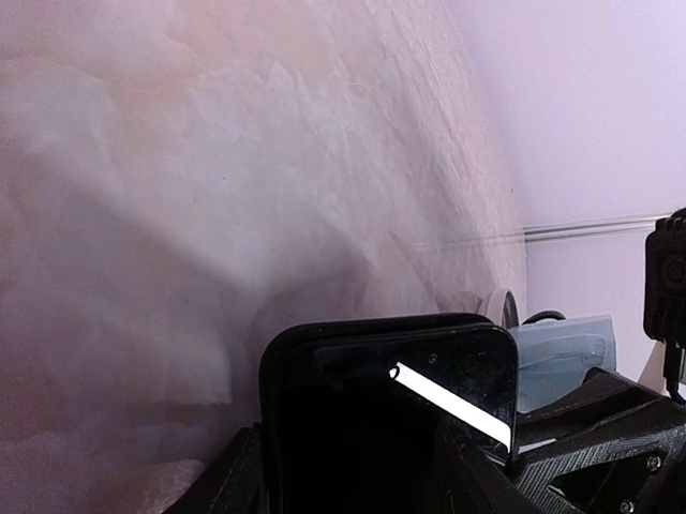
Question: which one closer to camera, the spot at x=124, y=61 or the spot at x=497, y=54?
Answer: the spot at x=124, y=61

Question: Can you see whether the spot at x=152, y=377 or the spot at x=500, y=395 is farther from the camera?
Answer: the spot at x=500, y=395

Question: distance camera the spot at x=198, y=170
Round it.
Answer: roughly 9cm

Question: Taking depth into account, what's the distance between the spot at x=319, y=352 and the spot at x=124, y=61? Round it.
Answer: roughly 9cm

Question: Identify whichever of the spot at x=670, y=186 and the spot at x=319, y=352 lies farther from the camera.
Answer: the spot at x=670, y=186

